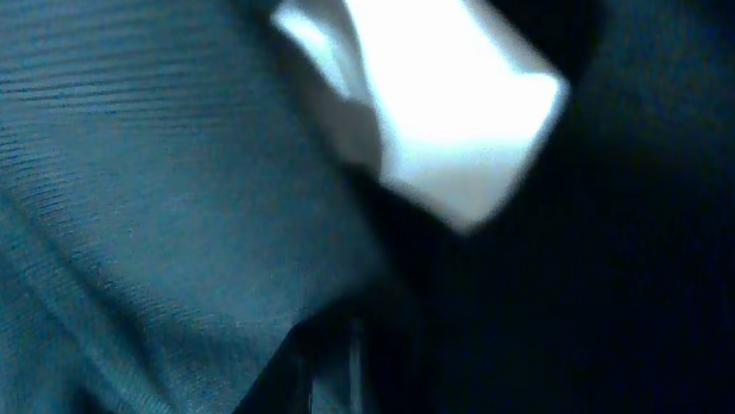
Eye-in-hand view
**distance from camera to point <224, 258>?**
93 mm or so.

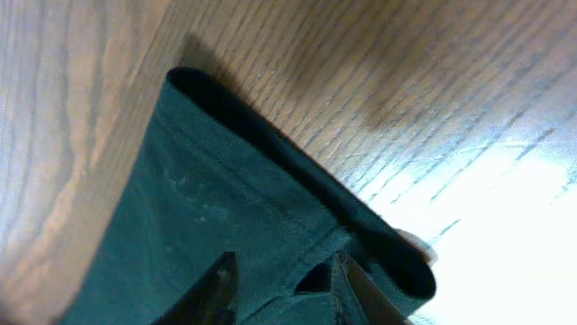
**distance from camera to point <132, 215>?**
207 mm or so.

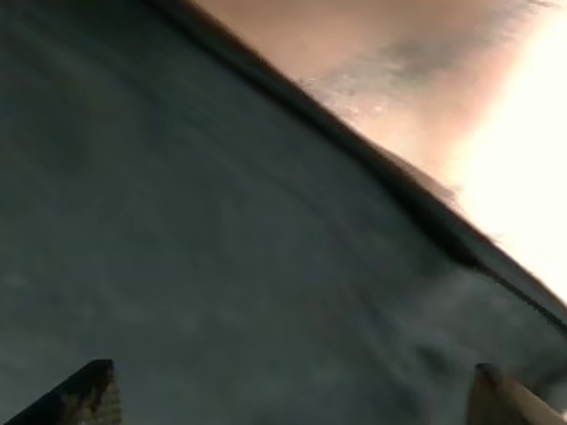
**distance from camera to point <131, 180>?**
125 mm or so.

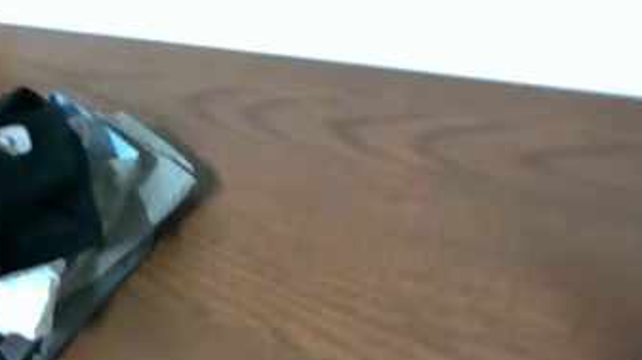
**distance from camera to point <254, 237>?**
591 mm or so.

